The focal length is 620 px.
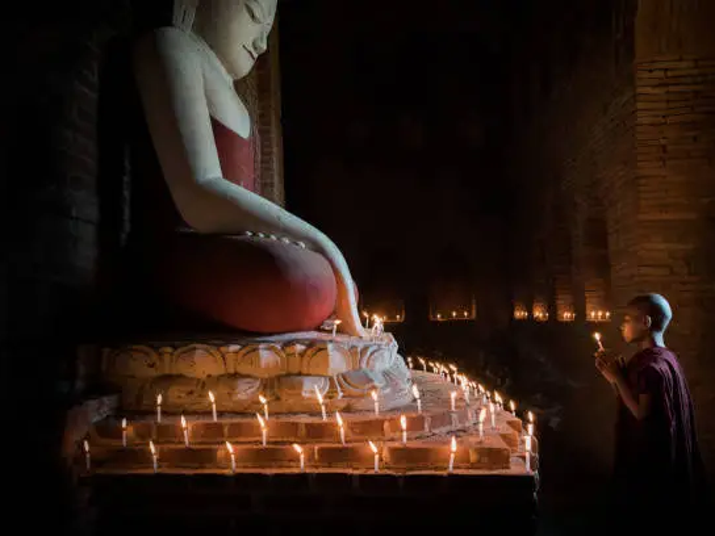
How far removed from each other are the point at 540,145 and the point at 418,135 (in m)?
2.70

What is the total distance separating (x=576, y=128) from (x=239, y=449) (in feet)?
24.0

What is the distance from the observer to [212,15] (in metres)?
3.32

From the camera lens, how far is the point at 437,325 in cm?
1212

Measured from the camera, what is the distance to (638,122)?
568 cm

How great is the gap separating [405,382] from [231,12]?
84.8 inches

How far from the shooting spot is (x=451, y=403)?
2.77 m

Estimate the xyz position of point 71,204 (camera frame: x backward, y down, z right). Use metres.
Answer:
(-2.81, -0.29, -1.29)

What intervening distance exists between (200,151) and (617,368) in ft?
7.75

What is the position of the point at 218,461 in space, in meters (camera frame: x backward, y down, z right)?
(-2.29, 0.71, -0.51)

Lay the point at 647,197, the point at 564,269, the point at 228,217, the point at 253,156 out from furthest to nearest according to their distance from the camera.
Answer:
the point at 564,269
the point at 647,197
the point at 253,156
the point at 228,217

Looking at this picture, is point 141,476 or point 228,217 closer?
point 141,476

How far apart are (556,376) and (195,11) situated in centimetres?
744

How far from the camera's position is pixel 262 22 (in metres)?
3.49

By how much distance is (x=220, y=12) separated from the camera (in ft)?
10.9

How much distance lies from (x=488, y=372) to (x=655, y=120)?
469 centimetres

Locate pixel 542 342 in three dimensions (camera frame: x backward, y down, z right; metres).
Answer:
(-10.54, 1.26, 3.12)

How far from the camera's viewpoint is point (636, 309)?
3359 mm

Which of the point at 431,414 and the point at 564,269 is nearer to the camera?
the point at 431,414

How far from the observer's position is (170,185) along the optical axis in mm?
2922

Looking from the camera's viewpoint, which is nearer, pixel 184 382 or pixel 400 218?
pixel 184 382

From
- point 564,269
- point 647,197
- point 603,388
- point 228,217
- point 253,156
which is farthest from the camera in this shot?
point 564,269

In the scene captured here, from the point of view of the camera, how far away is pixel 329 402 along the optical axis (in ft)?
8.12
